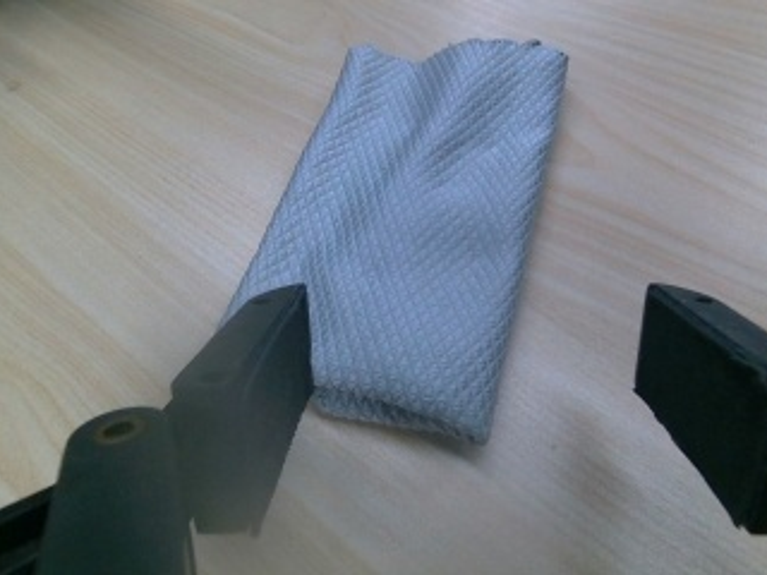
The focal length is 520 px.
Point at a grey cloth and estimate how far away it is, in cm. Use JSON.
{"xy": [399, 233], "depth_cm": 14.4}
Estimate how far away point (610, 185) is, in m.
0.163
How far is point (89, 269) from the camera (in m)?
0.156
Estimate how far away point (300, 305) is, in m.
0.089
